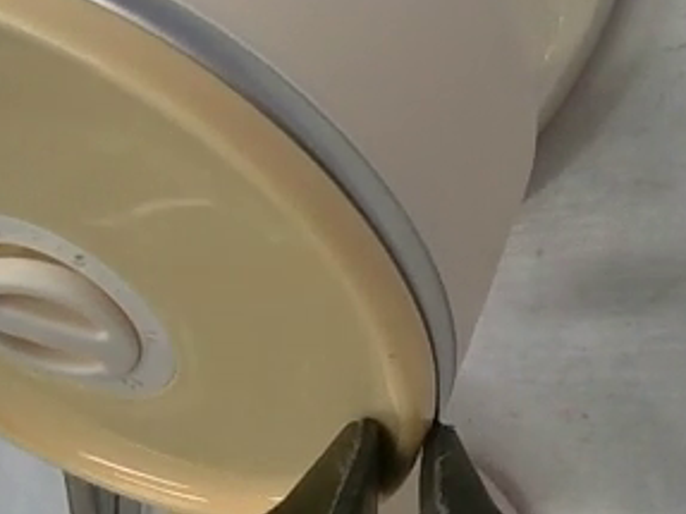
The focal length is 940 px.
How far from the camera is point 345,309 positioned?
13.1cm

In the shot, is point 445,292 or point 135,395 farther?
point 135,395

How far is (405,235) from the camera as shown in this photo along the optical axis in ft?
0.427

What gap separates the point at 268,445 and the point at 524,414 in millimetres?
131

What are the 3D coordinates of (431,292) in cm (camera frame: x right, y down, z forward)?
(1.3, 0.5, 13.5)

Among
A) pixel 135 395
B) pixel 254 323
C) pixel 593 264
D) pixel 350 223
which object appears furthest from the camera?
pixel 593 264

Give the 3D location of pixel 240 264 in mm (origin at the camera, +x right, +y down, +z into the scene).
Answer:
(-14, 1, 136)

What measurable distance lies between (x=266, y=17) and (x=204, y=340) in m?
0.056

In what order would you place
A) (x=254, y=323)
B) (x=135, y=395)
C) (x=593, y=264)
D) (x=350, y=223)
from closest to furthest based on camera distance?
(x=350, y=223)
(x=254, y=323)
(x=135, y=395)
(x=593, y=264)

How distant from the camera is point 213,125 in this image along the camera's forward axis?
115mm

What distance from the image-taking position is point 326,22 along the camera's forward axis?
0.128 metres

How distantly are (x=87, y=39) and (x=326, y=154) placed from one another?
0.031 m

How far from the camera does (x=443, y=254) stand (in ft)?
0.456

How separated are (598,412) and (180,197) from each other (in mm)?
165

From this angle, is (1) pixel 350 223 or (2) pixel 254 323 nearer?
(1) pixel 350 223

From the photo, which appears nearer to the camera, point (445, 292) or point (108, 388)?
point (445, 292)

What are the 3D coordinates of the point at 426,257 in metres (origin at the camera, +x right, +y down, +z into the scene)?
(0.012, 0.000, 0.134)

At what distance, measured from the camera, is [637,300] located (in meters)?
0.249

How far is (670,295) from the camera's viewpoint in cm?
24.1

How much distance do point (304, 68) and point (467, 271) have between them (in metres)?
0.043

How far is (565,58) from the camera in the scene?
0.259 meters

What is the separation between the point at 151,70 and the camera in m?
0.114

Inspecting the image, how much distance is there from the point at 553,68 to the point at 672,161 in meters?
0.044
